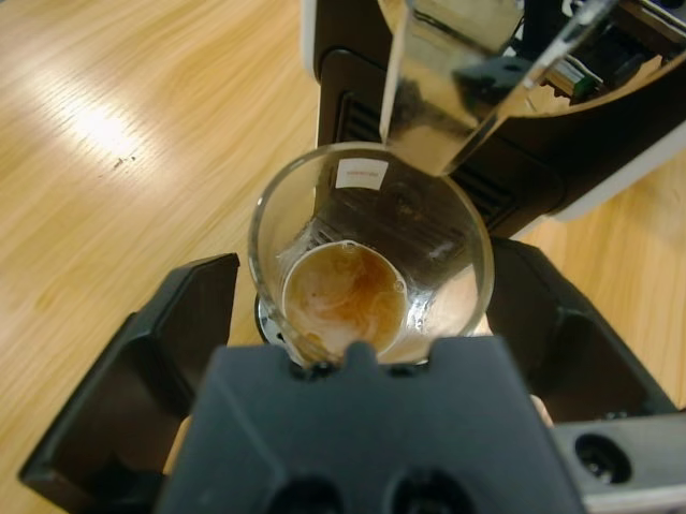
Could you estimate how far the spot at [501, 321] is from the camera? 9.8cm
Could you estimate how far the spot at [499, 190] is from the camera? 10.4cm
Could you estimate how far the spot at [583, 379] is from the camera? 7.0cm
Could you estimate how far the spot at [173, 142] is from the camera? 22.5cm
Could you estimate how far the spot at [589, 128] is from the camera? 7.7cm
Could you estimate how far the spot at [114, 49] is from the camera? 25.0cm
